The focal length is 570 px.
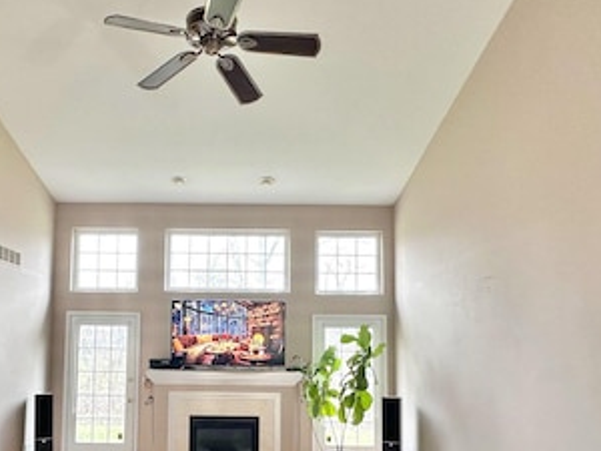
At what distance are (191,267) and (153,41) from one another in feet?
12.4

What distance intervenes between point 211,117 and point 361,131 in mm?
1582

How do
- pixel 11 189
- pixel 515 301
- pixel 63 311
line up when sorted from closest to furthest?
pixel 515 301 < pixel 11 189 < pixel 63 311

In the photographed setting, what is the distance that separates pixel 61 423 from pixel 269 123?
187 inches

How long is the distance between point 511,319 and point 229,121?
128 inches

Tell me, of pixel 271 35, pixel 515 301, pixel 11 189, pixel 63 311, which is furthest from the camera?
pixel 63 311

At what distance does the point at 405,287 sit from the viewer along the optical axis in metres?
7.41

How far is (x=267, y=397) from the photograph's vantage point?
266 inches

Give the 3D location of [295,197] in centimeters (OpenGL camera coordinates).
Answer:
(-12, 33, -787)

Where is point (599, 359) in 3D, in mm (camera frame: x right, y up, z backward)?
(1594, -754, -3198)

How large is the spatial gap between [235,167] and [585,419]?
465 cm

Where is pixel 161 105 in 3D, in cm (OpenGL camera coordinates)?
(-137, 112, -552)

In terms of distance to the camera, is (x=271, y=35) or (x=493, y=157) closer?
(x=271, y=35)

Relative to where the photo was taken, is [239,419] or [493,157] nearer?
[493,157]

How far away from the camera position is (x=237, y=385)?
22.3ft

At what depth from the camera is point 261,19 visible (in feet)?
14.9

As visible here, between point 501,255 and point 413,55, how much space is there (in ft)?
6.02

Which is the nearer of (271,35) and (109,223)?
(271,35)

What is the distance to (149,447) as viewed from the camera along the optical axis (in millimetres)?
7077

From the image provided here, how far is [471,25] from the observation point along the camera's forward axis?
4814 mm

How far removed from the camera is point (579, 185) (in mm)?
3528

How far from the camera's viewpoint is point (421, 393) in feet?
21.3

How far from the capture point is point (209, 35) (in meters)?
3.29
